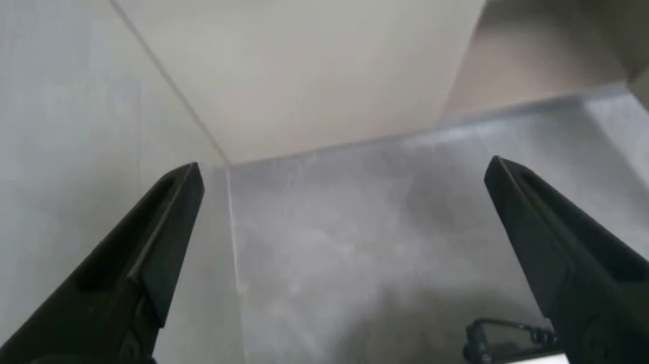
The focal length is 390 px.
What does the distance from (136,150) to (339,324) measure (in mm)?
464

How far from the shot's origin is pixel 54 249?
281 millimetres

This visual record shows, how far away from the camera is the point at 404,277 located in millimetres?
717

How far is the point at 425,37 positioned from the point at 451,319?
486 mm

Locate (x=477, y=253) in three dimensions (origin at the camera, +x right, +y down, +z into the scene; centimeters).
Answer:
(28.7, 13.5, 72.5)

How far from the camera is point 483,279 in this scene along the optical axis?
0.709 meters

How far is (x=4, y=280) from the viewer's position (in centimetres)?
23.6

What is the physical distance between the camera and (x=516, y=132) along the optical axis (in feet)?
2.642

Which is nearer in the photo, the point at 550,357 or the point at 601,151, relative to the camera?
the point at 550,357

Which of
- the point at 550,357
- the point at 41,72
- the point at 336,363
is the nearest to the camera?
the point at 41,72

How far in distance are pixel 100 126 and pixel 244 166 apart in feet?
1.483

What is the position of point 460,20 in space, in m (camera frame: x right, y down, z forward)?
(0.165, -0.196, 0.472)

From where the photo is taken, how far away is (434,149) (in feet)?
2.637

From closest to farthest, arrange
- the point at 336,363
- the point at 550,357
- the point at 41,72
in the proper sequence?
the point at 41,72
the point at 550,357
the point at 336,363

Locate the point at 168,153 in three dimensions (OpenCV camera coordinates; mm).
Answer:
(-205, -37, 502)

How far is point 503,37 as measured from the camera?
738 mm

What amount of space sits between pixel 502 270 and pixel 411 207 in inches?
7.89

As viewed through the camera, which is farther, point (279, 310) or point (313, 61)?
point (279, 310)

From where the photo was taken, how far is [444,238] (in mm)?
737

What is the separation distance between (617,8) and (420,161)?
1.439 feet

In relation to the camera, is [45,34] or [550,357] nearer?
[45,34]

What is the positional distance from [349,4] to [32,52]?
0.289m

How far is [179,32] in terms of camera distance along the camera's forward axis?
0.391 m
